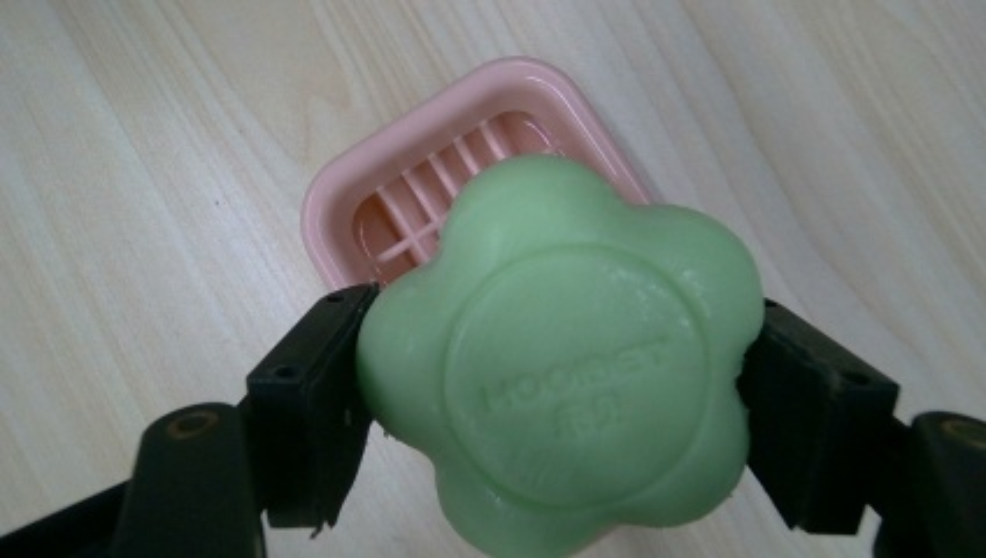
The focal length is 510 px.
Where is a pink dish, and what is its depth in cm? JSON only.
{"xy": [515, 110], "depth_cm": 13.9}
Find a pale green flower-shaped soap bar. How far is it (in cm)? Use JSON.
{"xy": [552, 345], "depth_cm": 6.8}
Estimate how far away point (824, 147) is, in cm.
16.2
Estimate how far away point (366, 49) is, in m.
0.169
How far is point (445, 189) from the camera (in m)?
0.149
